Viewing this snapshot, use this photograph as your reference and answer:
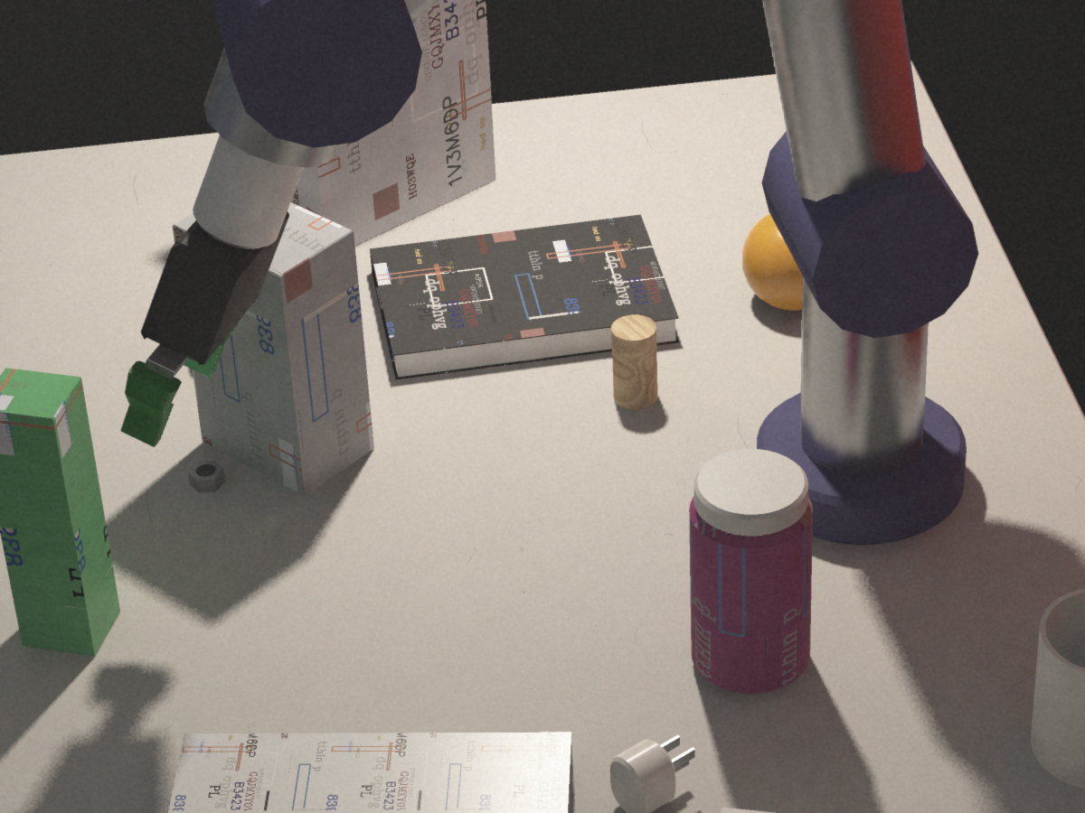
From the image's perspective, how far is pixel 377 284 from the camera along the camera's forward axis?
1.959m

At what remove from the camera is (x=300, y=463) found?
1.791 metres

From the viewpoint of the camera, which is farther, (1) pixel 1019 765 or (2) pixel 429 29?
(2) pixel 429 29

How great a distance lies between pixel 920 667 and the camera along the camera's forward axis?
165.6 cm

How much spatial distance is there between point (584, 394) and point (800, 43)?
1.250 feet

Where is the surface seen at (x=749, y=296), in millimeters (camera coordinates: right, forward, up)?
(140, 1964, 74)

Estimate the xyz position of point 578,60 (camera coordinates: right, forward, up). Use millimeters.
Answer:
(50, 4062, 485)

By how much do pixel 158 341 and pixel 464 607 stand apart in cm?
26.2

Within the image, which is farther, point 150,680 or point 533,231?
point 533,231

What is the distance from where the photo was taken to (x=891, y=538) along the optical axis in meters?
1.740

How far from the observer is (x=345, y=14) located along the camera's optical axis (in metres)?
1.462

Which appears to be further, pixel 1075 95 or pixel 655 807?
pixel 1075 95

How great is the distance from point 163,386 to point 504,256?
18.18 inches

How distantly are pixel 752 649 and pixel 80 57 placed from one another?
8.868 ft

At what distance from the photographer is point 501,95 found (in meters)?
3.992

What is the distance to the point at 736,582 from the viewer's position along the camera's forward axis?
62.55 inches

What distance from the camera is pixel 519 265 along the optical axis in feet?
6.463
